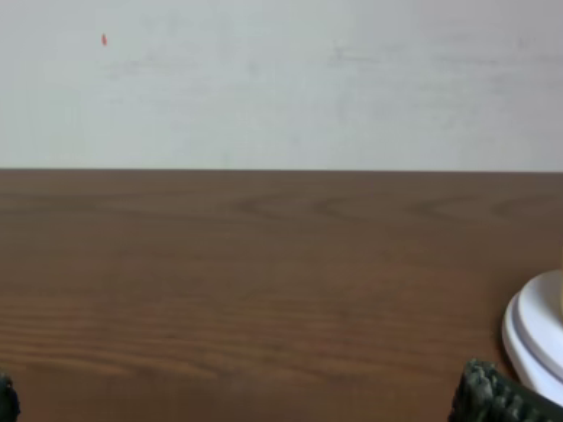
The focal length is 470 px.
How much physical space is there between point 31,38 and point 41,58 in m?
0.024

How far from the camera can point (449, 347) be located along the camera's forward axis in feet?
1.162

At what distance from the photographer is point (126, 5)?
1.718ft

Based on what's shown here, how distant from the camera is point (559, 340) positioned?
317mm

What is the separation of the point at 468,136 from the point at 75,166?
511 mm

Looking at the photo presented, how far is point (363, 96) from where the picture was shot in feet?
1.920

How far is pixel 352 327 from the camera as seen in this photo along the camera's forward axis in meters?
0.368

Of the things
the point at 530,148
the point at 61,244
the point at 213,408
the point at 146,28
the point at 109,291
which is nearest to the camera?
the point at 213,408

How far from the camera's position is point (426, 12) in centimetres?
54.4

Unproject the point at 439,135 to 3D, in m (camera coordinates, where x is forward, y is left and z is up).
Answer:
(0.614, -0.196, 0.095)

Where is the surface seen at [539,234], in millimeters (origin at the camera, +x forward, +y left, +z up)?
(501, -260, -25)

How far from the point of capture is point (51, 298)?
14.98 inches

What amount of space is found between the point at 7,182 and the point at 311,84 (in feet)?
1.317

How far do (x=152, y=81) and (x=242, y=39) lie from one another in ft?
0.391

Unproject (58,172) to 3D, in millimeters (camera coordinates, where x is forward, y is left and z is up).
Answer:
(601, 296, 51)

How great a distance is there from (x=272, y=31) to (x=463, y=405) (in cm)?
51.1

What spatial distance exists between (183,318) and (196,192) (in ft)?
0.734

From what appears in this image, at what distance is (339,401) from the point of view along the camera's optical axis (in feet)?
1.003

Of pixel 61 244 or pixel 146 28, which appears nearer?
pixel 61 244

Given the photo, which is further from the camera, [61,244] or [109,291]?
[61,244]

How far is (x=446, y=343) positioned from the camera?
0.357m

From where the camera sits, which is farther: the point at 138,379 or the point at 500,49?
the point at 500,49

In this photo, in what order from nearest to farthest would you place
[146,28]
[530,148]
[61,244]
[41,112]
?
[61,244], [146,28], [41,112], [530,148]
